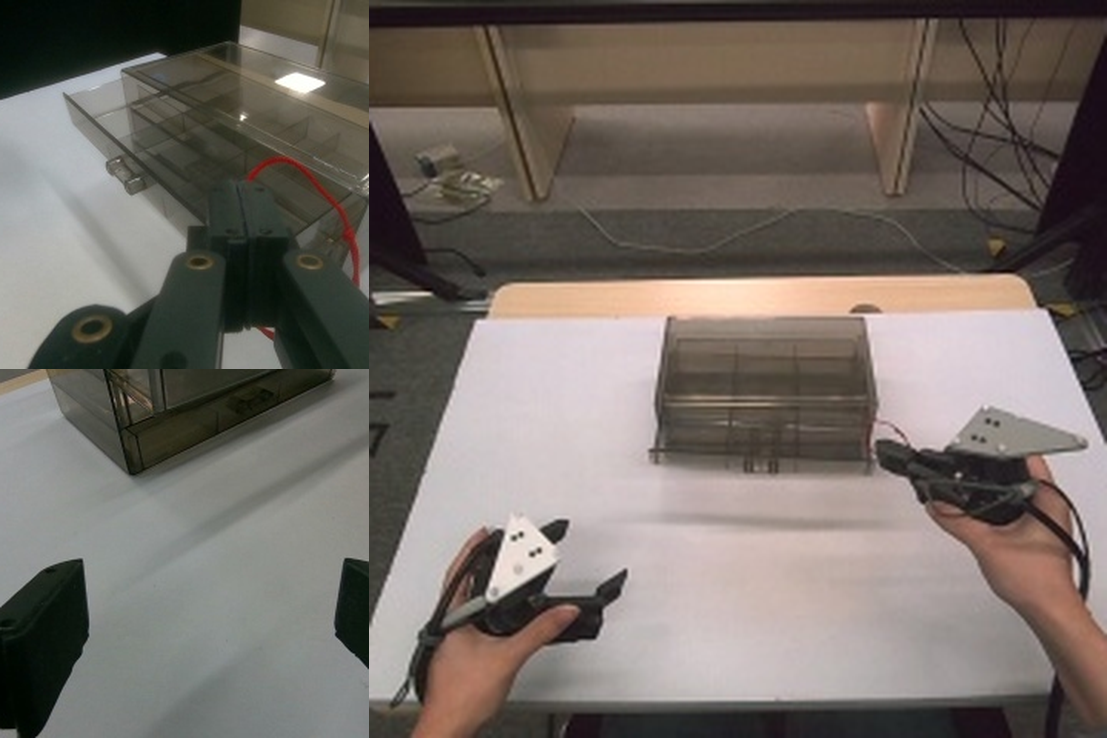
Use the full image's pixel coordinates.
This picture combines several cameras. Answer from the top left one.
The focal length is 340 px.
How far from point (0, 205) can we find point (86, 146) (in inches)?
4.58

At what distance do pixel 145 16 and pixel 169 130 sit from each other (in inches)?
36.71

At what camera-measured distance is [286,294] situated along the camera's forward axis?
6.7cm

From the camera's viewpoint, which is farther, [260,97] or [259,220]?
[260,97]

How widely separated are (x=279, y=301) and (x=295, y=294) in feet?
0.053

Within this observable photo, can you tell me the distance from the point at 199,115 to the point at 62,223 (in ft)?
0.529

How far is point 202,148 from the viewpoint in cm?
26.2

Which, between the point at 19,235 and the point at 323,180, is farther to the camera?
the point at 19,235

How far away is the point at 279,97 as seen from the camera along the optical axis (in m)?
0.282

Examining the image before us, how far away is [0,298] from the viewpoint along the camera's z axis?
0.253 meters

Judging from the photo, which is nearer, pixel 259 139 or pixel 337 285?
pixel 337 285

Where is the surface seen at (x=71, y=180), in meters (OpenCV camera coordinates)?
(-0.118, -0.004, 0.358)

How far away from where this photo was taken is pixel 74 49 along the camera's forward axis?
3.049 feet

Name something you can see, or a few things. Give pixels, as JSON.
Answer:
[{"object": "thin red cord", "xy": [325, 191]}]

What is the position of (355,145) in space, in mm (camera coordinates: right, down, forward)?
(123, -28, 232)

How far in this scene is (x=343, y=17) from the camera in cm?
139.8

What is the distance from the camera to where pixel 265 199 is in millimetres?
98

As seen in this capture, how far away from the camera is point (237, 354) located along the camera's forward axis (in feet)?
0.684
